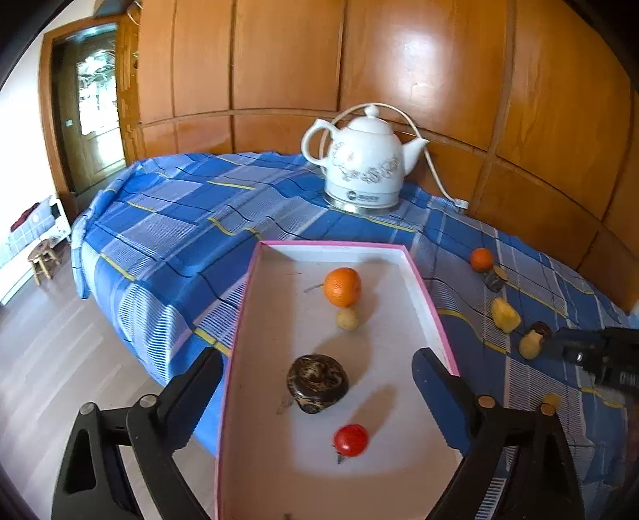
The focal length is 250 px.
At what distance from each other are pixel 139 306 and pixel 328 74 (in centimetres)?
63.3

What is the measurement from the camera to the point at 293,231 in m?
0.37

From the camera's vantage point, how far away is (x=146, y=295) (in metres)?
0.25

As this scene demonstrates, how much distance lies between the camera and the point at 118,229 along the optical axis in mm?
377

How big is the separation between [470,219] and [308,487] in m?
0.57

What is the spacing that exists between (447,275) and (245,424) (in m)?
0.30

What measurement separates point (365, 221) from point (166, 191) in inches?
19.20

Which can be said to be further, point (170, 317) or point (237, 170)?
point (237, 170)

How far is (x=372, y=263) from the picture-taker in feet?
1.04

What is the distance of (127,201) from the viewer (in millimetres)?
478

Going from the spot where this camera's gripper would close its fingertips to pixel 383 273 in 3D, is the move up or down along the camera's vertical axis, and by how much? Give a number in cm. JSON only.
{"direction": "up", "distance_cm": 4.2}

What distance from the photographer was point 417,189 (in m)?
0.54

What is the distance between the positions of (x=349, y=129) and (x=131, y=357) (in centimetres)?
100.5

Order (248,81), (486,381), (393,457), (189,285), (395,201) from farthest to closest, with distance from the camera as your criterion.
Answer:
(248,81) → (395,201) → (189,285) → (486,381) → (393,457)

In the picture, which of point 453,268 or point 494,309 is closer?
point 494,309

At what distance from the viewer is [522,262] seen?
371 millimetres

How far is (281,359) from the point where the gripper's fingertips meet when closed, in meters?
0.10

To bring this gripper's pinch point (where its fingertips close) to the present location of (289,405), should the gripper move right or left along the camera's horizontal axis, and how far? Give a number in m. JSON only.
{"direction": "left", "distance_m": 0.023}

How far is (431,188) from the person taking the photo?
1.722 feet

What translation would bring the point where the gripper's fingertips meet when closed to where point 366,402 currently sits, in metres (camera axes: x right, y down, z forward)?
(0.041, 0.068, 0.054)

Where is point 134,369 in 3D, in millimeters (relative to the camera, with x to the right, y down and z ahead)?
(-673, 334, 670)

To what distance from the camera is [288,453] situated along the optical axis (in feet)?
0.49

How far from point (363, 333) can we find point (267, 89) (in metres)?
0.70

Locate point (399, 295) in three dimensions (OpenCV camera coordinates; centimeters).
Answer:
(9.6, 1.9, 27.7)

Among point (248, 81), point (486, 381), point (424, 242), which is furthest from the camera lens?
point (248, 81)

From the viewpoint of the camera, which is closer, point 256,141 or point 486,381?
point 486,381

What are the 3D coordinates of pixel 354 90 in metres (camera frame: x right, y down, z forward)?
(0.088, -0.454, 0.461)
